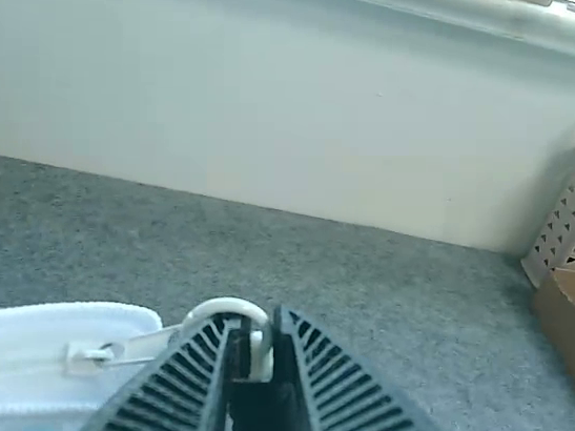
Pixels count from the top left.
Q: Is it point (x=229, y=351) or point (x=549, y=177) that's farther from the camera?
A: Point (x=549, y=177)
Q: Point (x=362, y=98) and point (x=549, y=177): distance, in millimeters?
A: 235 millimetres
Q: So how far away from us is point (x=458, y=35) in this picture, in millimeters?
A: 452 millimetres
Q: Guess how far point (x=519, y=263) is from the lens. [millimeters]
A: 558 millimetres
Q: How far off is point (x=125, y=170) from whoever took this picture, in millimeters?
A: 541 millimetres
